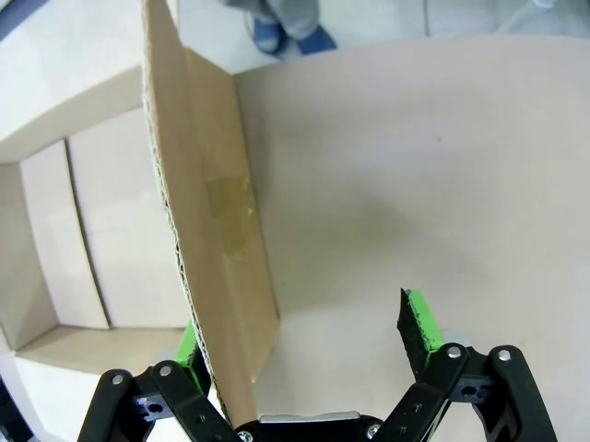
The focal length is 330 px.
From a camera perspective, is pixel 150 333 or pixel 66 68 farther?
pixel 150 333

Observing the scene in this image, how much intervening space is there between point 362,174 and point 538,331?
26.2cm

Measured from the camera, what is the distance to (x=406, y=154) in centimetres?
28.2

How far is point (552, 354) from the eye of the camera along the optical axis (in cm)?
28.5

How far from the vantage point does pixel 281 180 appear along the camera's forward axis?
307 millimetres

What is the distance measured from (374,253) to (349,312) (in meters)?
0.065

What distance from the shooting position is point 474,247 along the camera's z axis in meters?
0.285

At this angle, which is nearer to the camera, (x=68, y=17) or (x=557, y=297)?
(x=68, y=17)

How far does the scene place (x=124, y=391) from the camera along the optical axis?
8.4 cm

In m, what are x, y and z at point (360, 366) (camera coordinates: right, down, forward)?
(0.069, 0.148, 0.329)

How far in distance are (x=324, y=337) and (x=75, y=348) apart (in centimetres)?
29.8

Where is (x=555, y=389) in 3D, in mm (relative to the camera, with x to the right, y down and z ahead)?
(324, 202, 291)

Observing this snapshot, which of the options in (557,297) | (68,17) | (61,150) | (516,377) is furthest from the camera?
(61,150)

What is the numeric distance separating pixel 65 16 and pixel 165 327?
0.354m

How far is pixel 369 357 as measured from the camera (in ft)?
1.067

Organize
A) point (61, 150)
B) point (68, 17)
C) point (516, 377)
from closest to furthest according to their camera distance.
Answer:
point (516, 377) < point (68, 17) < point (61, 150)

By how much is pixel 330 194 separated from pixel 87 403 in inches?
13.42

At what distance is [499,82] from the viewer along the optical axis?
25.1 cm

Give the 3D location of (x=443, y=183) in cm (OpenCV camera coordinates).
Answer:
(13.3, -4.0, 28.0)

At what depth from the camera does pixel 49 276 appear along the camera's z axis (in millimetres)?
387

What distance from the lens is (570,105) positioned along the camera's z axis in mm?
237

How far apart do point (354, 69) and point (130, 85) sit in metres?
0.198

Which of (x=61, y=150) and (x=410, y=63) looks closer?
(x=410, y=63)
